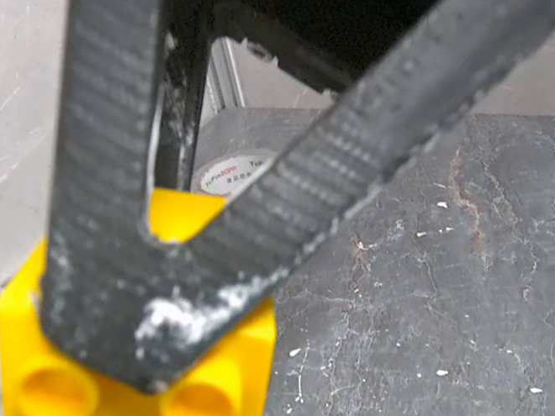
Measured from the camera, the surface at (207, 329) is 0.059 metres away.
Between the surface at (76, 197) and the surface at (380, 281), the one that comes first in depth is the surface at (76, 197).
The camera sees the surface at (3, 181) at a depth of 0.620 metres.
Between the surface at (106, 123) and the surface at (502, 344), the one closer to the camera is the surface at (106, 123).
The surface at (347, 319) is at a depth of 0.429 metres.
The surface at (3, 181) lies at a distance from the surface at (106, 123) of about 0.623 metres.
